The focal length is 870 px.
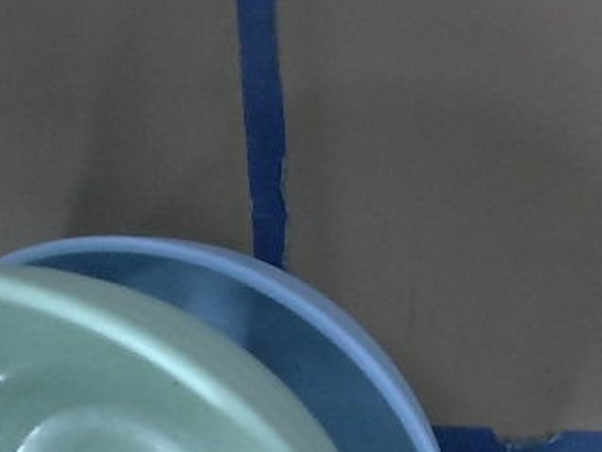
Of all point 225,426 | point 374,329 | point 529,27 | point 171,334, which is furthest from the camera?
point 374,329

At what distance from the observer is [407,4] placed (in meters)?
0.207

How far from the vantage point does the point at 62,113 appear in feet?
0.767

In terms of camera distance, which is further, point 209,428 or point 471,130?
point 471,130

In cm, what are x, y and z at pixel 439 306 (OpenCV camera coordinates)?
(3.5, 2.0, 21.6)

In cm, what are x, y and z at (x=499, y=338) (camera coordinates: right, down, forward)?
(4.9, 2.8, 21.4)

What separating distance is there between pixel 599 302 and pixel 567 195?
1.06 inches

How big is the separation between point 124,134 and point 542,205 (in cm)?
10.7

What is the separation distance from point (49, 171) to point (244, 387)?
0.388ft

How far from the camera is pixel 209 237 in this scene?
0.750 ft

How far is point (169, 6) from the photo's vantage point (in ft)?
0.727

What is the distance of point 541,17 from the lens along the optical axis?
200mm

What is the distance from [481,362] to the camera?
21.6 cm

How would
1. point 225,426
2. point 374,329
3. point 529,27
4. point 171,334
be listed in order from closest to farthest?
point 171,334
point 225,426
point 529,27
point 374,329

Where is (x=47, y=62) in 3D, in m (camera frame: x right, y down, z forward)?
(-0.065, -0.042, 0.232)

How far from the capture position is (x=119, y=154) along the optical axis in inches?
9.11

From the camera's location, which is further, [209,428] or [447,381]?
[447,381]

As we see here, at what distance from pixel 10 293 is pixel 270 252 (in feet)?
0.295

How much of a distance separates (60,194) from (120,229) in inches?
0.76

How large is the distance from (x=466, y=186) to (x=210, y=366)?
0.094 meters

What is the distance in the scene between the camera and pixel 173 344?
14.3cm

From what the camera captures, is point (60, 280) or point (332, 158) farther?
point (332, 158)

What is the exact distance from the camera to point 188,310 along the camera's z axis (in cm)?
21.9
